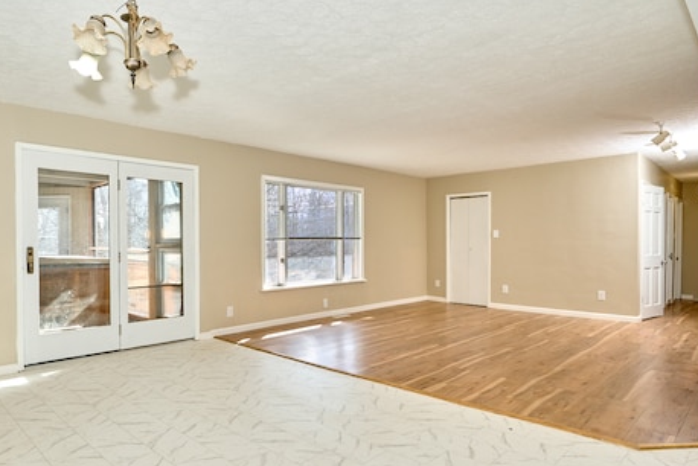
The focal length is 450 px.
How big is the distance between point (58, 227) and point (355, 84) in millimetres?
3068

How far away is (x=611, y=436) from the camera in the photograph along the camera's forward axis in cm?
288

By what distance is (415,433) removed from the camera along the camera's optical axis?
9.22 ft

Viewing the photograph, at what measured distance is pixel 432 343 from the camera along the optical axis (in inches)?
208

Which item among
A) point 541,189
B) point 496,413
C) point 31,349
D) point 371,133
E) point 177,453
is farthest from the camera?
point 541,189

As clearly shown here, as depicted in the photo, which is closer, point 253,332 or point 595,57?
point 595,57

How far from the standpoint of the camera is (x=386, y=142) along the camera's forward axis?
5.76 m

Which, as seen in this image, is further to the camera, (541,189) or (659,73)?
(541,189)

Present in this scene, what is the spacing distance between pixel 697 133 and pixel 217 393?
5.96m

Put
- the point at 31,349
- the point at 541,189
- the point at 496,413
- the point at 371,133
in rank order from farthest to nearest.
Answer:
the point at 541,189 > the point at 371,133 > the point at 31,349 > the point at 496,413

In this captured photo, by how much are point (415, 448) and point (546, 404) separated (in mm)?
1308

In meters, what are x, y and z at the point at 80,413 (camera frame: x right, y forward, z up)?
(-1.84, 2.87, -1.24)

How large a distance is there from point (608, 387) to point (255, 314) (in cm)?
389

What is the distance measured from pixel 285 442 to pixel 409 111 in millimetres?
3177

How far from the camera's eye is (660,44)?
3174 millimetres

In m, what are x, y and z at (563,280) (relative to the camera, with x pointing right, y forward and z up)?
(3.30, 7.48, -0.77)

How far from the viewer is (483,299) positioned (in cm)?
831

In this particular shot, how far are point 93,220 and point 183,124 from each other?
1.36 m

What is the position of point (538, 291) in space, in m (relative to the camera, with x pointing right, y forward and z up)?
(3.03, 7.71, -0.97)

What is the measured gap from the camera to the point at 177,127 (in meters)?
4.78

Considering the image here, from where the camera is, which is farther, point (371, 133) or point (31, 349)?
point (371, 133)

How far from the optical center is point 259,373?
3.94 metres

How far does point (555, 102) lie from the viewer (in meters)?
4.35
